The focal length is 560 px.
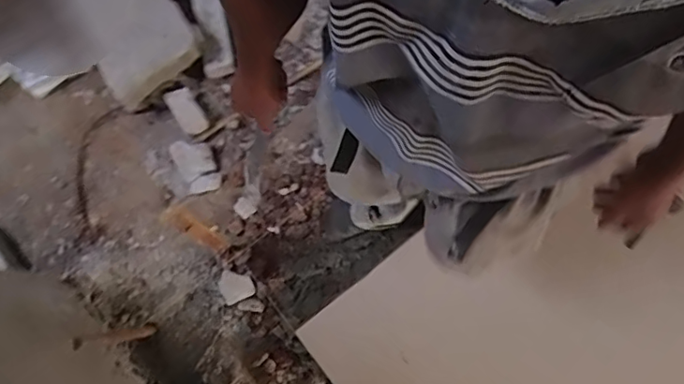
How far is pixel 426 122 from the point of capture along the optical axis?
483 mm

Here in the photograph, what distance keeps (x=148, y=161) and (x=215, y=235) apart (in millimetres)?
286

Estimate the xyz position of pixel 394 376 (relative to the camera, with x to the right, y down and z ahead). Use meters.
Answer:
(0.127, 0.443, 1.345)

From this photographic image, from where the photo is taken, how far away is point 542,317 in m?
1.49

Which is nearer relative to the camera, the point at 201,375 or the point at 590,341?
the point at 201,375

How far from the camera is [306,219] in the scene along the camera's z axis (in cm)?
139.1

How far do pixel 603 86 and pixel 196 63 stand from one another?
127.2 cm

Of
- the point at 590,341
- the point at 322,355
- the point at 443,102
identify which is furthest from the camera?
the point at 590,341

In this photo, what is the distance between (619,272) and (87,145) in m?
1.49

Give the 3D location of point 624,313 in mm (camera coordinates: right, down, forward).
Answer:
(772, 332, 1527)

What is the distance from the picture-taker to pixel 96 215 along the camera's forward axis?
56.59 inches

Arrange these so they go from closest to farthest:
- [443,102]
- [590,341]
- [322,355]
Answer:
[443,102], [322,355], [590,341]

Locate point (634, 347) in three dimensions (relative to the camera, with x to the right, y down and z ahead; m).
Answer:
(0.801, 0.424, 1.528)

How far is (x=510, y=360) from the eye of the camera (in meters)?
1.45

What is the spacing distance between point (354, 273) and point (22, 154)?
3.130 ft

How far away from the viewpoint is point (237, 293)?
1.37 meters

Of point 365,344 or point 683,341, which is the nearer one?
point 365,344

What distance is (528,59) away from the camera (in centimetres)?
35.3

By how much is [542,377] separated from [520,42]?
1.33m

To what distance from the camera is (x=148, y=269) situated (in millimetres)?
1398

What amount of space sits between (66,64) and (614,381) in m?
1.74

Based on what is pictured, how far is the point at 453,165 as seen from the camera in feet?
1.70
